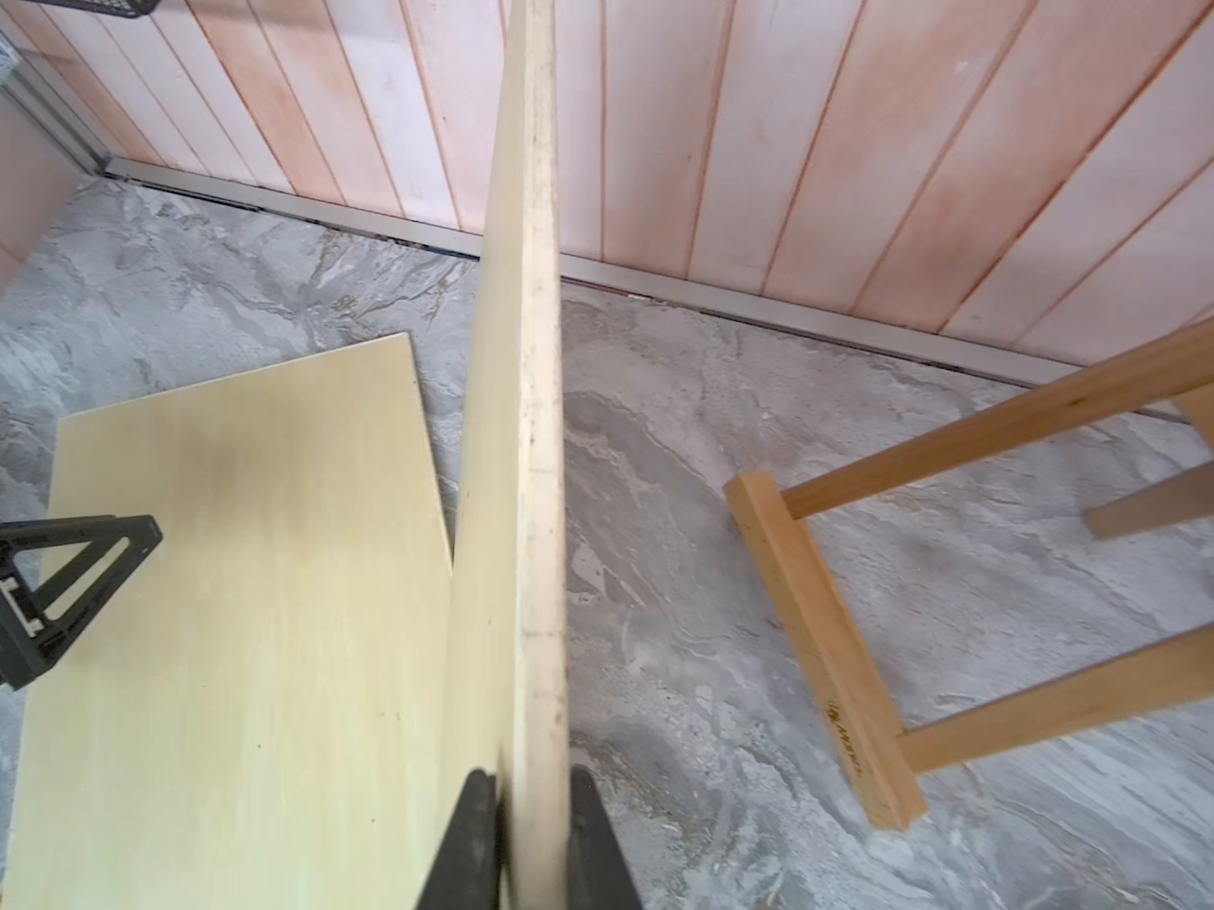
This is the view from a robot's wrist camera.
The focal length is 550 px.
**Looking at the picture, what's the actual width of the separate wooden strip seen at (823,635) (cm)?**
3.8 centimetres

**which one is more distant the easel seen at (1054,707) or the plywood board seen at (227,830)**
the plywood board

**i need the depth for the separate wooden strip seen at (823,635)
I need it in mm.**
322 millimetres

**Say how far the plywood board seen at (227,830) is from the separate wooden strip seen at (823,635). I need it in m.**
0.383 metres

